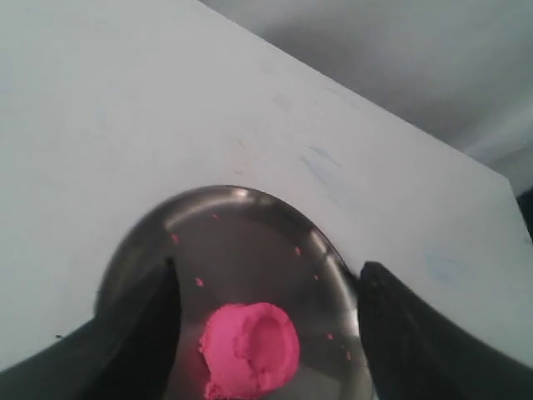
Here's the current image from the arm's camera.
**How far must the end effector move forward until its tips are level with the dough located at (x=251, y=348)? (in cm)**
13.7cm.

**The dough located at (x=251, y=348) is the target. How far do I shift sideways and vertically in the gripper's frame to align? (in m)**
Left: 0.012m and down: 0.146m.

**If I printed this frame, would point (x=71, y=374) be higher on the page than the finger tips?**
No.

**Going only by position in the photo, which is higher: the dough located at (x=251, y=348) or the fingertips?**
The fingertips.

